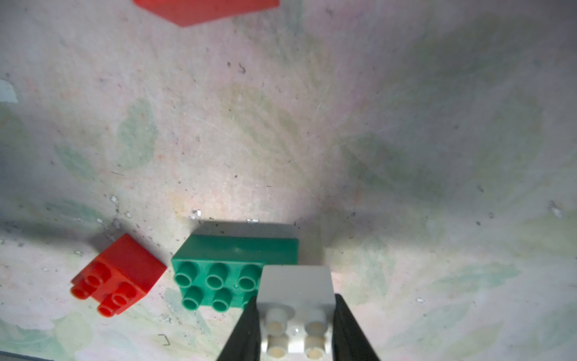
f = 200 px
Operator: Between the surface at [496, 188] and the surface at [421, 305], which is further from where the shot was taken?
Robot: surface at [421, 305]
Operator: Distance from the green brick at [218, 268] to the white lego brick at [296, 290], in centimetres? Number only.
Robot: 4
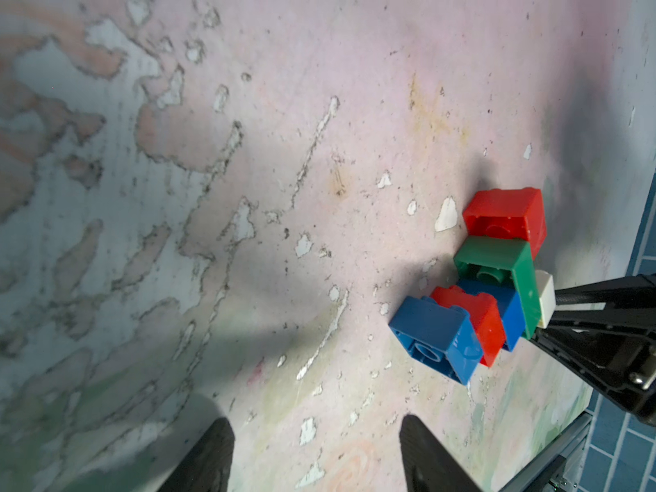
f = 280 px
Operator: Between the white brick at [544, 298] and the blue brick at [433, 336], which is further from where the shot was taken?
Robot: white brick
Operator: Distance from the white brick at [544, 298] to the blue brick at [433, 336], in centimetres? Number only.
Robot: 9
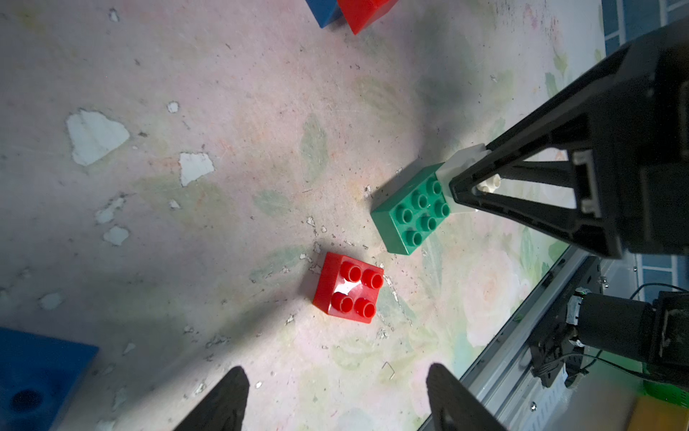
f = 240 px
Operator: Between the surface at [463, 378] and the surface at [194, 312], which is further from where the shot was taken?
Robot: surface at [463, 378]
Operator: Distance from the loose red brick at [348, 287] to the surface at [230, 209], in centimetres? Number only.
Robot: 7
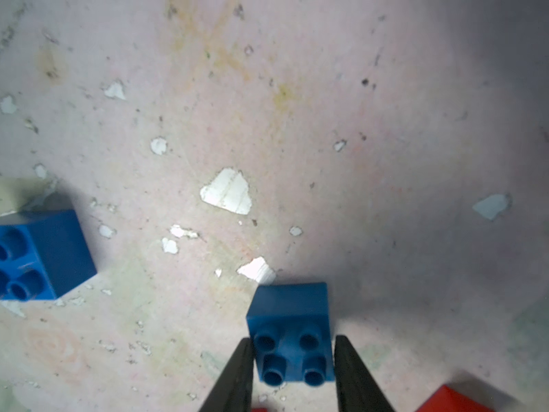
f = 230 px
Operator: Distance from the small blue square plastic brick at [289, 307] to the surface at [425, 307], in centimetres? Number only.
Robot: 6
